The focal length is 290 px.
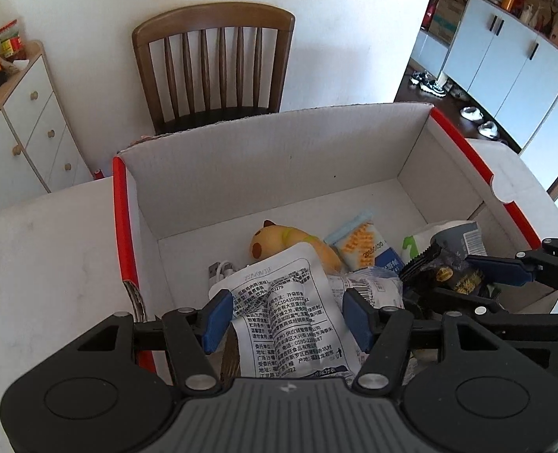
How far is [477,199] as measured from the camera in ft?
0.715

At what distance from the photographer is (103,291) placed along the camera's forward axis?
225mm

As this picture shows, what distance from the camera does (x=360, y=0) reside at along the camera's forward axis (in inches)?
28.52

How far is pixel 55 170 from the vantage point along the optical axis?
2.107 feet

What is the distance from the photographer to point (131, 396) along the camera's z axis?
5.0 cm

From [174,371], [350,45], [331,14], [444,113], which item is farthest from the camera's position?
[444,113]

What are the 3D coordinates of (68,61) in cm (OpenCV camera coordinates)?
(-62.6, -48.3, 59.2)

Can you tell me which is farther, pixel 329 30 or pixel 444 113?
pixel 444 113

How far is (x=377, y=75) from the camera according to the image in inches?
40.09

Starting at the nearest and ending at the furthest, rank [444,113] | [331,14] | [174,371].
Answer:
[174,371]
[331,14]
[444,113]

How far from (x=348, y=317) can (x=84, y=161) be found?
3.576 ft

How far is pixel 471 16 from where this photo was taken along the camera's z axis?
1.428 m

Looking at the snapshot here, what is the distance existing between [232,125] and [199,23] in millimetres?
699

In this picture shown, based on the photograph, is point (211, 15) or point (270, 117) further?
point (211, 15)

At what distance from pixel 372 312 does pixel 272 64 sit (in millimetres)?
884

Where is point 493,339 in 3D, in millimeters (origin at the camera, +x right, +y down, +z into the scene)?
(65, 34, 67)

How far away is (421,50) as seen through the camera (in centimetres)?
208.9

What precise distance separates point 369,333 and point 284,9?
0.928 meters

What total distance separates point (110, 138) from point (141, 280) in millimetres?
968

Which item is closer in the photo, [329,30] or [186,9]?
[186,9]

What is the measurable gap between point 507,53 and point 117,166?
2.340 metres

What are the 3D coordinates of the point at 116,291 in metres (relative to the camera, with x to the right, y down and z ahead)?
(-0.144, 0.057, 0.227)

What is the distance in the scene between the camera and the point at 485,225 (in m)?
0.215
